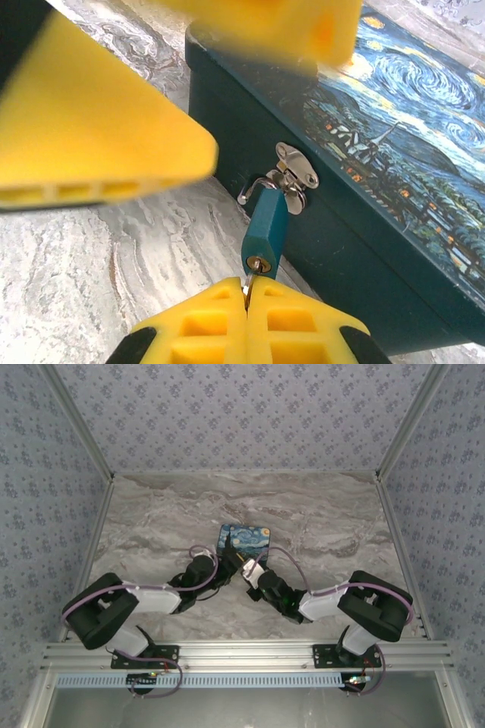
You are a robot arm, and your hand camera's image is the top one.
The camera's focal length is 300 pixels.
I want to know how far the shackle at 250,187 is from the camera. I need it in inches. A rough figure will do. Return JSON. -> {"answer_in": 6}
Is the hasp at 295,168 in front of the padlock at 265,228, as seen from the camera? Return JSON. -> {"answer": false}
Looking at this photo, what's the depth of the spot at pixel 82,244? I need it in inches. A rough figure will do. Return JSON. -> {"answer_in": 6}
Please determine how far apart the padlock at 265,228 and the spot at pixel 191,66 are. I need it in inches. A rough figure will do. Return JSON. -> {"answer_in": 4}
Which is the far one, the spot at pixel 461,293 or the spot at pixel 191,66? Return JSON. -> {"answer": "spot at pixel 191,66"}
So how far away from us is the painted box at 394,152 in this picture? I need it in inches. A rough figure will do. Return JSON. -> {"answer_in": 4}
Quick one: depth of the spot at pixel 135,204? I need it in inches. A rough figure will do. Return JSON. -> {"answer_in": 6}
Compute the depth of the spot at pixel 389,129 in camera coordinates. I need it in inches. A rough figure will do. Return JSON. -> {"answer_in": 5}
